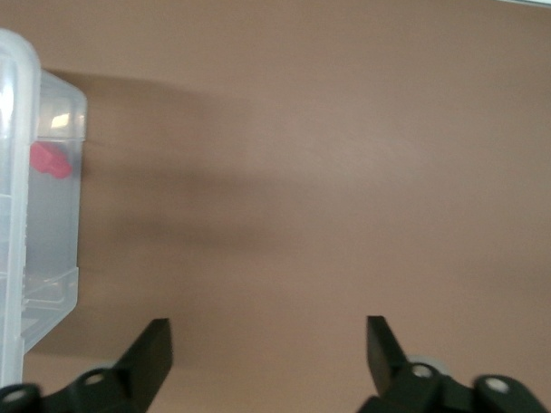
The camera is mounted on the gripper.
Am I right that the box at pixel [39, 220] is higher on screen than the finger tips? Yes
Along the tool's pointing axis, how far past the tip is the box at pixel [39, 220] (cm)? 31 centimeters
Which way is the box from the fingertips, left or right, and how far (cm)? Left 33 centimeters
